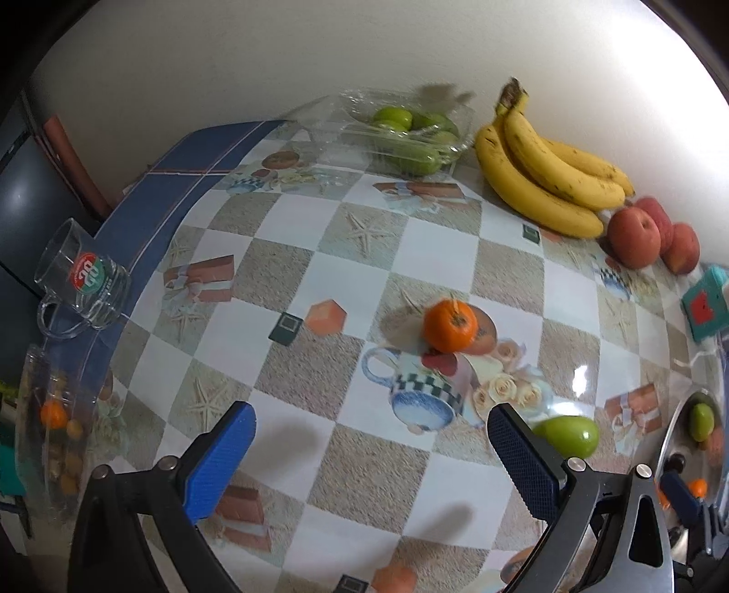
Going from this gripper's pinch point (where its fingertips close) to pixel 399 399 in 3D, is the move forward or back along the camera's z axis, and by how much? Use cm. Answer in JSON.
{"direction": "forward", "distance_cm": 5.6}

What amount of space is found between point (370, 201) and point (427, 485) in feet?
0.82

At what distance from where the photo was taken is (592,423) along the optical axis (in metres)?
0.14

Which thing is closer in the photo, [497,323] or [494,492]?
[494,492]

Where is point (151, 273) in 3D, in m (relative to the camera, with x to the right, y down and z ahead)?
(-0.247, -0.054, 0.244)

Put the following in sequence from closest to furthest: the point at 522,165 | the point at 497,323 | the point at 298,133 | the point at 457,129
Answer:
1. the point at 497,323
2. the point at 522,165
3. the point at 457,129
4. the point at 298,133

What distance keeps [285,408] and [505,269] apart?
210 millimetres

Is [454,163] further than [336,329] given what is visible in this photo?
Yes

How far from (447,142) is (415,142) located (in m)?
0.03

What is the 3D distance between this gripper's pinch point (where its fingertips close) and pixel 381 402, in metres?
0.06

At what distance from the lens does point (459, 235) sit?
237mm

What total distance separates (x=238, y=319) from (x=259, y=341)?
0.03 meters

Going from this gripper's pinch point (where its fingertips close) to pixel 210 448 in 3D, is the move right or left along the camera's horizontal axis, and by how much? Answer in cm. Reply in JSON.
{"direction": "left", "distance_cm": 5.1}

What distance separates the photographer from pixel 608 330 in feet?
0.63

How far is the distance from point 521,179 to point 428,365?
0.685ft

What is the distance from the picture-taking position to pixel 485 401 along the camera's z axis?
182mm

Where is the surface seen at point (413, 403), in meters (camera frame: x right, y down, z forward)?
(0.030, 0.056, 0.184)

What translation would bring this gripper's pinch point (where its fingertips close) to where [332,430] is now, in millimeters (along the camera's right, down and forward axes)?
(-24, 39, 48)

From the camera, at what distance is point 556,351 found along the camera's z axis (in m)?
0.19

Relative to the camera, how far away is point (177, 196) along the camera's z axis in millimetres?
301

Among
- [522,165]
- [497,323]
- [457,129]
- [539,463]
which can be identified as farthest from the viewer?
[457,129]

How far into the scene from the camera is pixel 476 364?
0.633 ft

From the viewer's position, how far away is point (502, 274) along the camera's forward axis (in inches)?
8.66

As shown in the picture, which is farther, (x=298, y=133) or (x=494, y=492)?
(x=298, y=133)

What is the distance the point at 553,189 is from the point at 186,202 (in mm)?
438

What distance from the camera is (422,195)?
262 millimetres

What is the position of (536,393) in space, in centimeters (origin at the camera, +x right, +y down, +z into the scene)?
(12.7, 5.5, 18.0)
